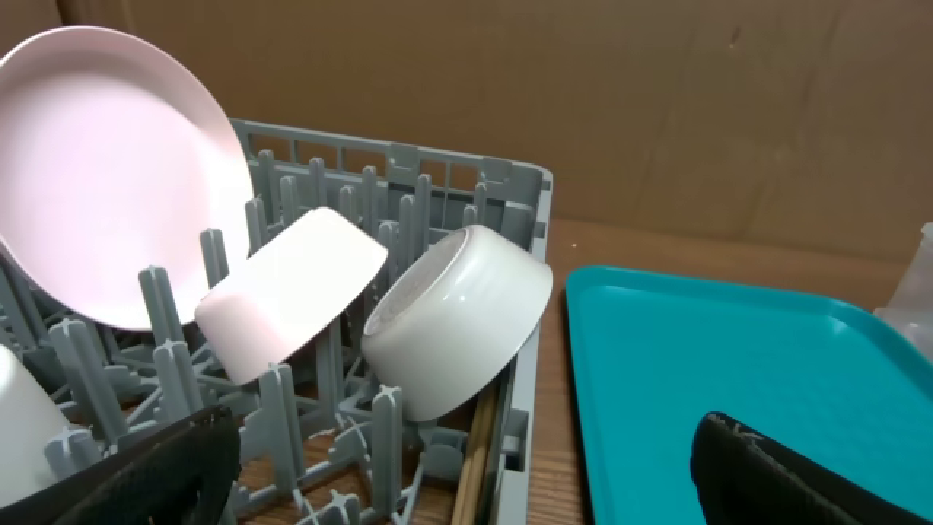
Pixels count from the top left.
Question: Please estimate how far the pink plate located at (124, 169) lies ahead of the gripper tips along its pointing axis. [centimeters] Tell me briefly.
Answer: The axial distance from the jaws to the pink plate located at (124, 169) is 22.8 centimetres.

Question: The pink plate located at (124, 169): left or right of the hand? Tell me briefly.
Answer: For alignment with the pink plate located at (124, 169), the direction of travel is left.

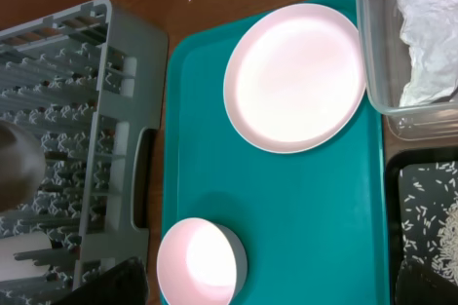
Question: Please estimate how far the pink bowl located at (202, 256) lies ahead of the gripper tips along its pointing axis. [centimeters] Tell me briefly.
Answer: The axial distance from the jaws to the pink bowl located at (202, 256) is 25.6 centimetres.

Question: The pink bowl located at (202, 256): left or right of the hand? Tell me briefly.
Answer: For alignment with the pink bowl located at (202, 256), the direction of travel is left.

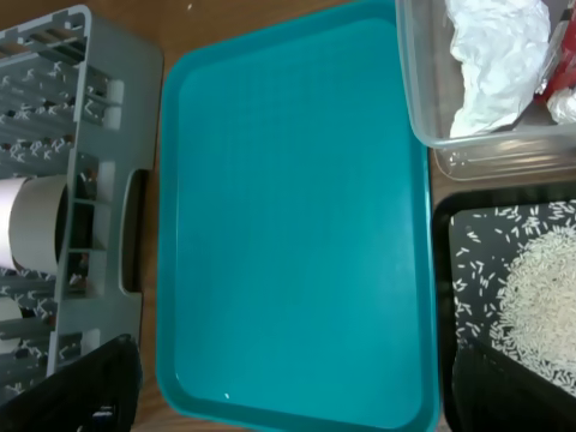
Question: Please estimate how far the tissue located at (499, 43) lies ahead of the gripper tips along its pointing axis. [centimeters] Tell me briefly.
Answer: The axial distance from the jaws to the tissue located at (499, 43) is 25.6 centimetres.

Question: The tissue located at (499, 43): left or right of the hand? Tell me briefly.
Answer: For alignment with the tissue located at (499, 43), the direction of travel is right.

